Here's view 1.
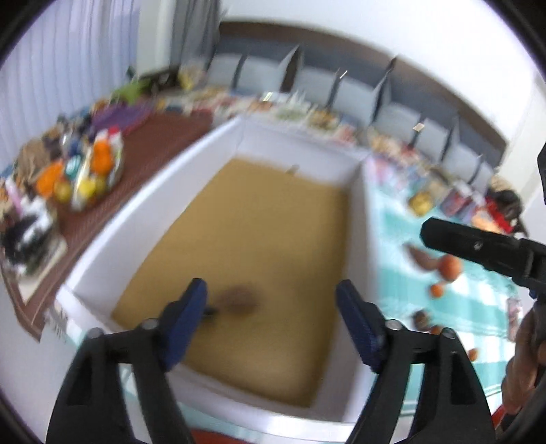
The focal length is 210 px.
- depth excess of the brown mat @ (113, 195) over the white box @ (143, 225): 20 centimetres
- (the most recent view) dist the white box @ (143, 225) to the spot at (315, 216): 31 centimetres
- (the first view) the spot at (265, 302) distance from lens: 28 centimetres
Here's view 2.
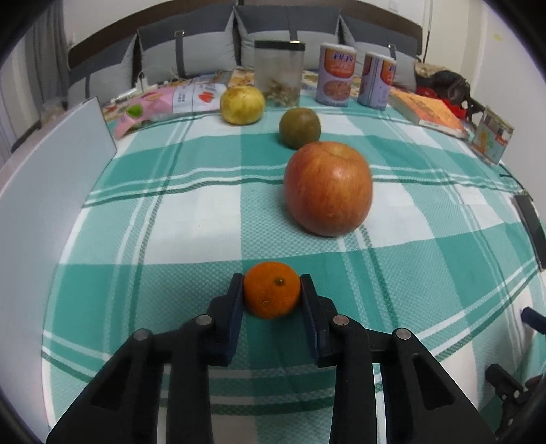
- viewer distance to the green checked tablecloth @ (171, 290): 13 centimetres
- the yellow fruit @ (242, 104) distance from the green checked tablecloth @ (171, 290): 23 centimetres
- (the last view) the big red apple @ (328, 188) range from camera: 12 centimetres
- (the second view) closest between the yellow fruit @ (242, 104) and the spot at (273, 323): the spot at (273, 323)
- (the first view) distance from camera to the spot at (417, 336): 6 centimetres
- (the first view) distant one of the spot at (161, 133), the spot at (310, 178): the spot at (161, 133)
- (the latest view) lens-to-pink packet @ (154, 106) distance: 27 centimetres
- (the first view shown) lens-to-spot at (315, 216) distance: 41 centimetres
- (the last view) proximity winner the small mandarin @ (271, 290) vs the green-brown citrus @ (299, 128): the small mandarin
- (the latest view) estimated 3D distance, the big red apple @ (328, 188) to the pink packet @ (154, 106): 33 centimetres
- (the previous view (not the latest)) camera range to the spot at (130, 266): 25 centimetres
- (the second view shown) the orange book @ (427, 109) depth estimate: 33 centimetres
